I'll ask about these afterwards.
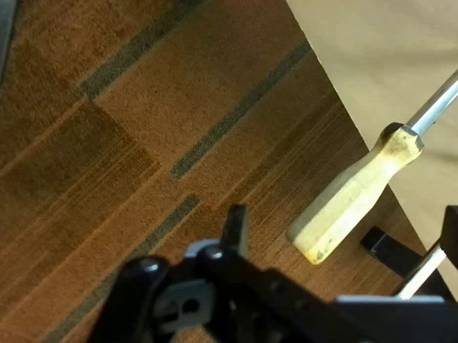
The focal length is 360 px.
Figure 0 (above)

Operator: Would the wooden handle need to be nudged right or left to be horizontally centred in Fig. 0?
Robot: Left
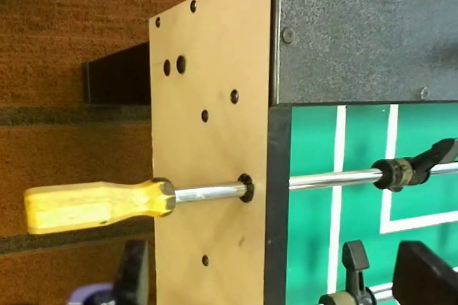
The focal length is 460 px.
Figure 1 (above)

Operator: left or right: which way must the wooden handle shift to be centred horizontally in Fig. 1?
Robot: Right
